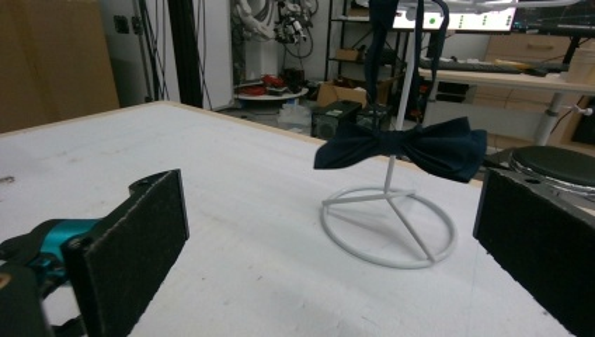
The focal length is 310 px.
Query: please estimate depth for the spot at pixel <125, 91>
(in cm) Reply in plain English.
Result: Measured from the camera, the spot at pixel <125, 91> is 226.0 cm away.
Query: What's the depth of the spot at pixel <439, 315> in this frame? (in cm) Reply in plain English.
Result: Along the camera's viewing axis, the spot at pixel <439, 315> is 22.0 cm out.
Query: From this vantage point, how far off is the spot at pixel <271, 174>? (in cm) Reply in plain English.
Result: From where the picture was taken, the spot at pixel <271, 174> is about 40.6 cm away.
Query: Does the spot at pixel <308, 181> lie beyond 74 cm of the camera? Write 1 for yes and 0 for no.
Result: 0
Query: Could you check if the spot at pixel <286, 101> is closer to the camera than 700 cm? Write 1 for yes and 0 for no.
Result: 1
